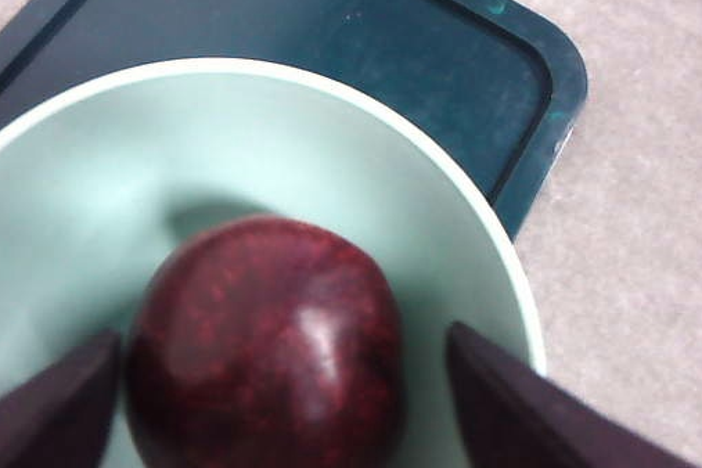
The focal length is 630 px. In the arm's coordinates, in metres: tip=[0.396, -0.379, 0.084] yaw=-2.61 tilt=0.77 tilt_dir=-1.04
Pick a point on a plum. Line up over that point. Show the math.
Plum: pixel (263, 377)
Spot straight below the gripper: (291, 343)
Offset right in the picture ≈ -0.005 m
Offset up in the picture ≈ -0.009 m
Picture right, in the arm's axes = (cos(yaw), sin(yaw)) = (cos(-2.61), sin(-2.61)) = (-0.862, -0.507)
Picture up, in the arm's axes = (-sin(yaw), cos(yaw)) = (0.507, -0.862)
Move = offset right × picture right + offset up × picture up = -0.005 × (-0.862, -0.507) + (-0.009) × (0.507, -0.862) = (0.000, 0.010) m
New position = tip + move = (0.396, -0.379) + (0.000, 0.010) = (0.396, -0.369) m
Length of the move = √(0.000² + 0.010²) = 0.010 m
Lined up already (within 0.02 m)? 0.010 < 0.02, so yes
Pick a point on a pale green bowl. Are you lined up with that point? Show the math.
Pale green bowl: pixel (14, 219)
Spot straight below the gripper: (291, 343)
Offset right in the picture ≈ -0.062 m
Offset up in the picture ≈ 0.029 m
Picture right, in the arm's axes = (cos(yaw), sin(yaw)) = (cos(-2.61), sin(-2.61)) = (-0.862, -0.507)
Picture up, in the arm's axes = (-sin(yaw), cos(yaw)) = (0.507, -0.862)
Move = offset right × picture right + offset up × picture up = -0.062 × (-0.862, -0.507) + 0.029 × (0.507, -0.862) = (0.068, 0.006) m
New position = tip + move = (0.396, -0.379) + (0.068, 0.006) = (0.464, -0.373) m
Length of the move = √(0.068² + 0.006²) = 0.068 m
Lined up (within 0.02 m)? 0.068 ≥ 0.02, so no
